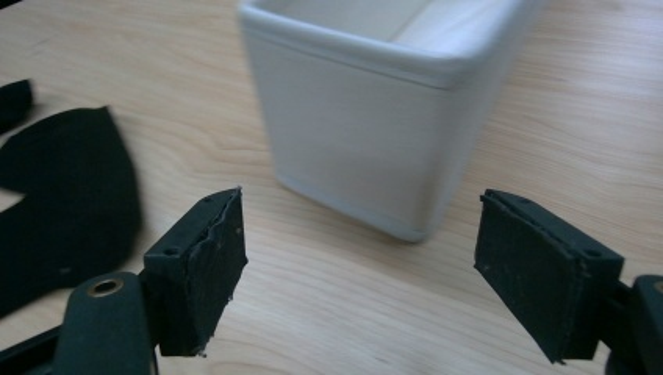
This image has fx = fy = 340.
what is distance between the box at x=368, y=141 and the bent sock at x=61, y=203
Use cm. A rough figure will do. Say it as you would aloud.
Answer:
Twenty centimetres.
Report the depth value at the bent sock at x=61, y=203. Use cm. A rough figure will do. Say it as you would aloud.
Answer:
Twenty-one centimetres.
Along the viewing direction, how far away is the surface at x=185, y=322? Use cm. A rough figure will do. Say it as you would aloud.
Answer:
Seven centimetres.
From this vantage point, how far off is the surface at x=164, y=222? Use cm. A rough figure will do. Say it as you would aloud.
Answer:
Twenty centimetres.
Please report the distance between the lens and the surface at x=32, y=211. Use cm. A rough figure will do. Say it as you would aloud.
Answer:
Twenty-one centimetres.
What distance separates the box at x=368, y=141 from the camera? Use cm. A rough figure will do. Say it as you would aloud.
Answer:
Fifteen centimetres.
